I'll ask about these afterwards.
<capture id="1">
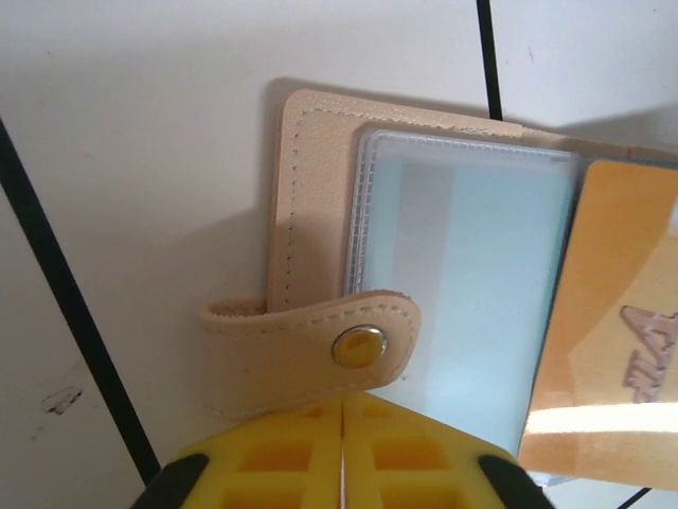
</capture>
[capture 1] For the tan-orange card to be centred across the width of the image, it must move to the left.
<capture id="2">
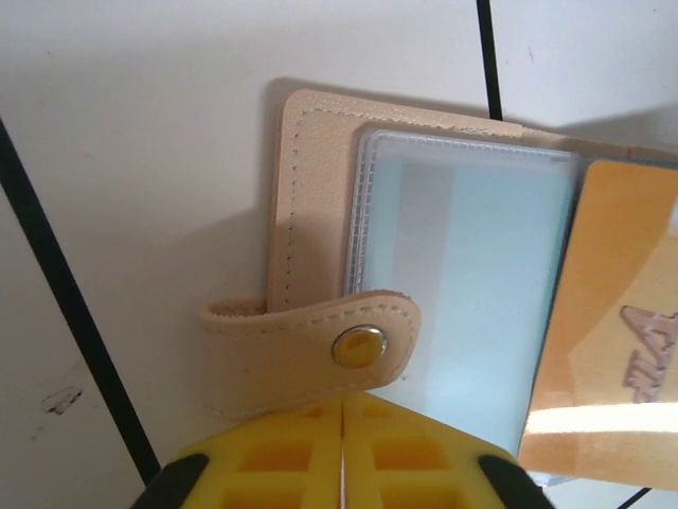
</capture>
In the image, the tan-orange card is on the right.
